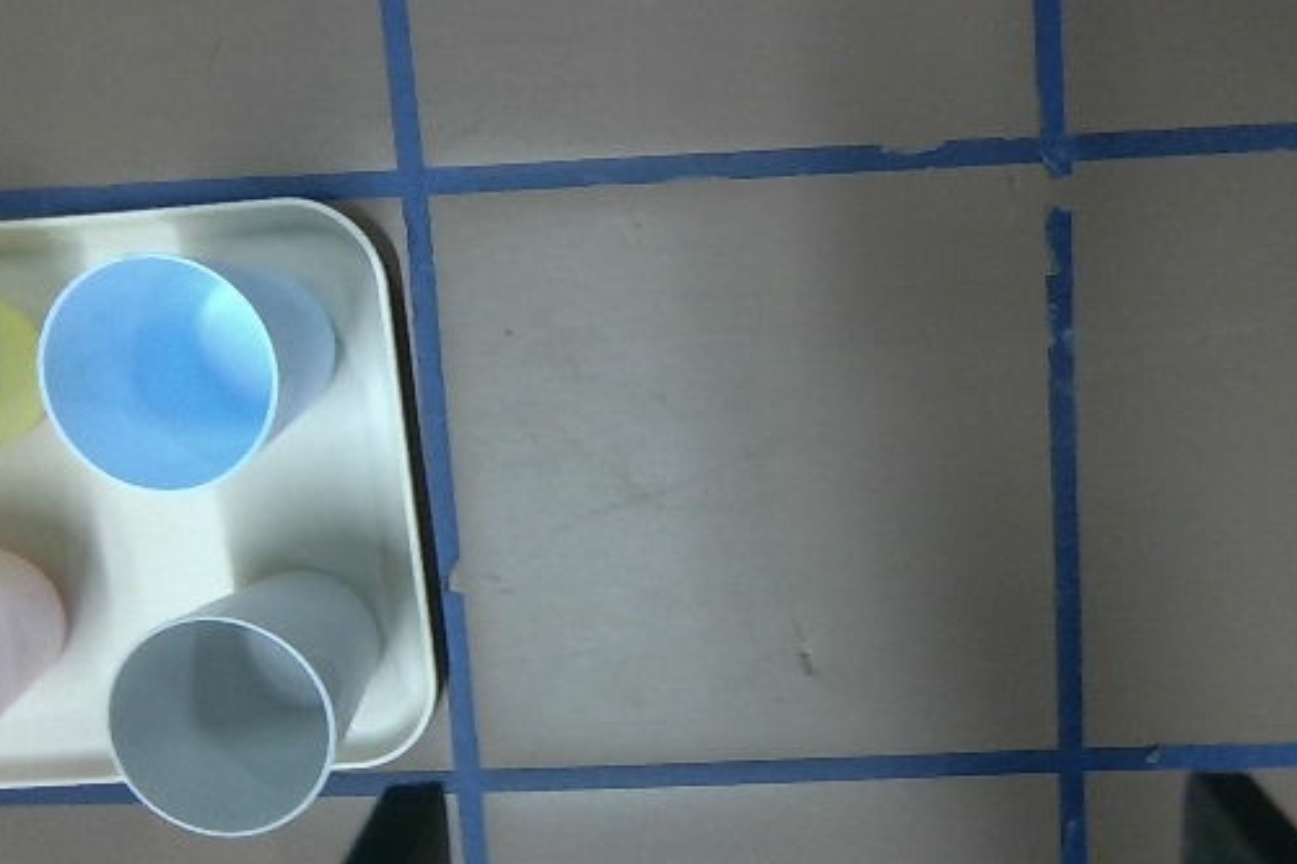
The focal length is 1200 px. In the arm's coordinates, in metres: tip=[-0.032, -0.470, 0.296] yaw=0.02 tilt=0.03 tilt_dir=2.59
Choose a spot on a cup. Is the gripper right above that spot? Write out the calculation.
Cup: pixel (180, 361)
Going straight down, the gripper lands at: (774, 445)
Offset right in the image ≈ -0.222 m
Offset up in the image ≈ 0.037 m
Image right, in the arm's axes = (cos(yaw), sin(yaw)) = (cos(0.02), sin(0.02)) = (1.000, 0.020)
Image up, in the arm's axes = (-sin(yaw), cos(yaw)) = (-0.020, 1.000)
Move = offset right × image right + offset up × image up = -0.222 × (1.000, 0.020) + 0.037 × (-0.020, 1.000) = (-0.223, 0.033) m
Target = tip + move = (-0.032, -0.470) + (-0.223, 0.033) = (-0.255, -0.437) m
Distance to move = √((-0.223)² + 0.033²) = 0.225 m
Lined up (within 0.02 m)? 0.225 ≥ 0.02, so no
